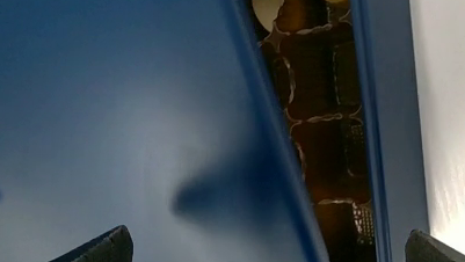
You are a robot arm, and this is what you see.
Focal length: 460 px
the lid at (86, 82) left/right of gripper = Left
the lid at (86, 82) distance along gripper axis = 0.045 m
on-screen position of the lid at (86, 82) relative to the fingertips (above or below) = Above
